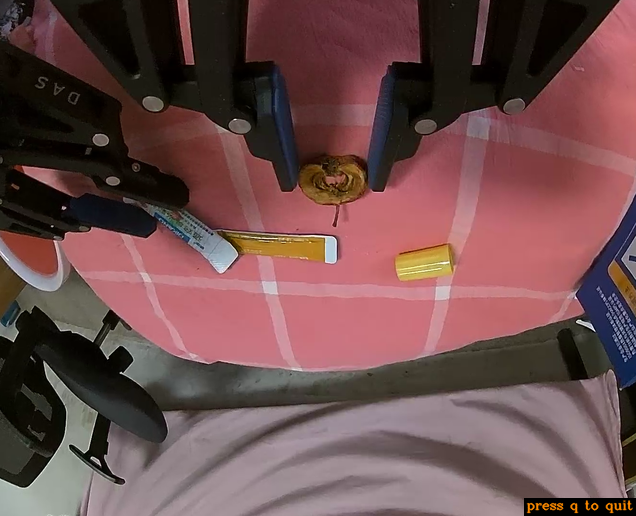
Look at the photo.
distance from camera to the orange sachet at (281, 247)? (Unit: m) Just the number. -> 0.159
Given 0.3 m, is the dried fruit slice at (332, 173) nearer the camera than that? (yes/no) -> Yes.
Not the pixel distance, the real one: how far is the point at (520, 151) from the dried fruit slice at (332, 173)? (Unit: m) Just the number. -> 0.084
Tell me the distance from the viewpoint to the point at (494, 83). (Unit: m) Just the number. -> 0.057
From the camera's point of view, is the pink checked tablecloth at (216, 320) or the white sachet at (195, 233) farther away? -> pink checked tablecloth
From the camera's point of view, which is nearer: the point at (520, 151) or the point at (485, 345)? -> point at (520, 151)
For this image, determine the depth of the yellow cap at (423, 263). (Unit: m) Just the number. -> 0.141
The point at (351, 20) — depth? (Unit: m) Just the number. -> 0.078
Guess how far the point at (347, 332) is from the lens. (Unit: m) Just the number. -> 0.198
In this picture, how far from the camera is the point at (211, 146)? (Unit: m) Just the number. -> 0.124
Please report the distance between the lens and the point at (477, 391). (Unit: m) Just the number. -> 0.739
